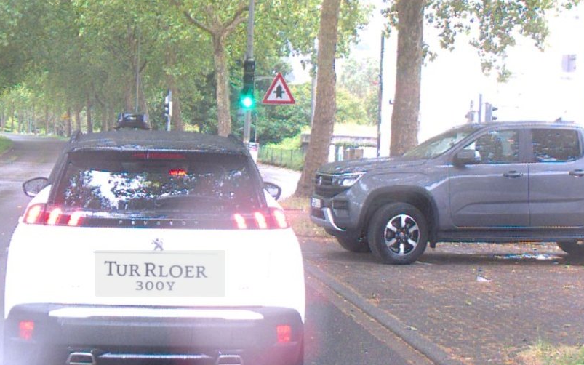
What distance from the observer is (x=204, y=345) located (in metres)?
6.29

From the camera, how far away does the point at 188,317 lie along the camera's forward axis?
6210mm

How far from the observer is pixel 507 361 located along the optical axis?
8386 millimetres

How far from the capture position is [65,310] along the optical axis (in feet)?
20.7

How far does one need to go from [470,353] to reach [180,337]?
314 centimetres

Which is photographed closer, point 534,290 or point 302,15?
point 534,290

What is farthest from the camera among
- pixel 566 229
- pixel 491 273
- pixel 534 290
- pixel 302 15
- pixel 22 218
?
pixel 302 15

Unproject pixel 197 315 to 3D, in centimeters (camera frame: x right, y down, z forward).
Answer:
(-51, 68, 634)

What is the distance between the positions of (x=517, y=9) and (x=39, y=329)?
25440 mm

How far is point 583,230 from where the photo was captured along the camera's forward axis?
15782mm

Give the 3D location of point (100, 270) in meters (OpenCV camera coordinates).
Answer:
(-1.03, 0.45, 6.25)

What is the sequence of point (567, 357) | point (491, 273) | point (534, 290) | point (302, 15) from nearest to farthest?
1. point (567, 357)
2. point (534, 290)
3. point (491, 273)
4. point (302, 15)

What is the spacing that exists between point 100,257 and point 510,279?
27.2 feet

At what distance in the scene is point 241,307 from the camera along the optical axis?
6.39m

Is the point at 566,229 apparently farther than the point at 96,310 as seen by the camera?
Yes

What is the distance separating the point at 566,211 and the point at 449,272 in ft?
7.11

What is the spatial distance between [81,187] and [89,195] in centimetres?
10

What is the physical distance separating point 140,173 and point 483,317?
507cm

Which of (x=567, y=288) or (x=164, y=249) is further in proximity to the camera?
(x=567, y=288)

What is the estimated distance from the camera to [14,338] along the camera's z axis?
6242 millimetres

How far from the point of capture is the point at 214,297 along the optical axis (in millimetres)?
6343

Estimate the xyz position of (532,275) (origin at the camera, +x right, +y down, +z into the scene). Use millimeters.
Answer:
(2848, 1043, 14351)

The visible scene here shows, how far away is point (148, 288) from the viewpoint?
6275 millimetres
